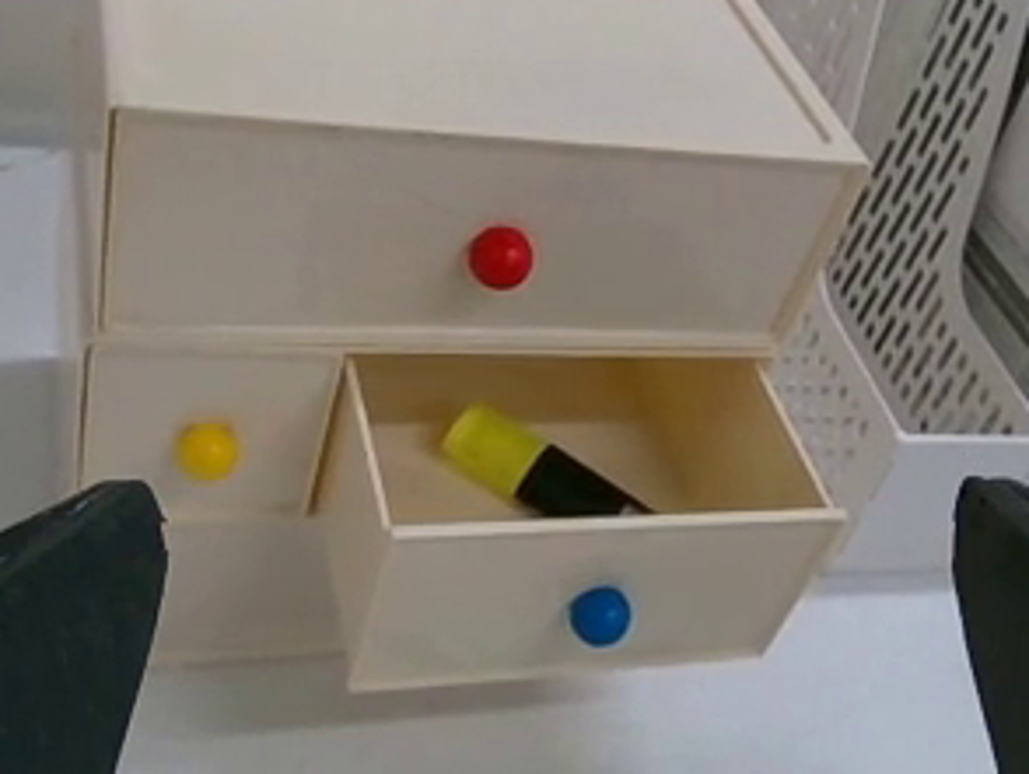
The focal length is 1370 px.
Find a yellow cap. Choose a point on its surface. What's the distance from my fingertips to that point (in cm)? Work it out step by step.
Where the fingertips would meet: pixel (547, 509), depth ≈ 14.9 cm
Yellow cap: pixel (488, 443), depth ≈ 49.4 cm
Ahead = object depth - fingertip depth = 49.4 - 14.9 = 34.5 cm
Right of the fingertips ≈ -3.5 cm
Down from the fingertips ≈ 1.4 cm
Distance = sqrt(ahead^2 + right^2 + down^2) = sqrt(34.5^2 + (-3.5)^2 + 1.4^2) = 34.7 cm
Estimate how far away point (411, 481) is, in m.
0.480
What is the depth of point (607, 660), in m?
0.450
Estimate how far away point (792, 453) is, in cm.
45.9
